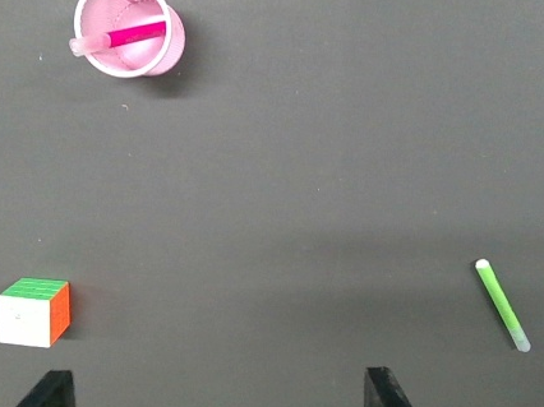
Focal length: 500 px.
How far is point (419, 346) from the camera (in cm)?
62.1
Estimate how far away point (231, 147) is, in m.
0.572
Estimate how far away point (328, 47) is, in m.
0.543
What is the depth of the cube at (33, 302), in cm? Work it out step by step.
Real size ≈ 8.3 cm
Edge pixels: (33, 278), (33, 346)
Apparent size = 346 − 278 = 68 px
Distance = focal length × real size / apparent size = 500 × 8.3 / 68 = 61.0 cm
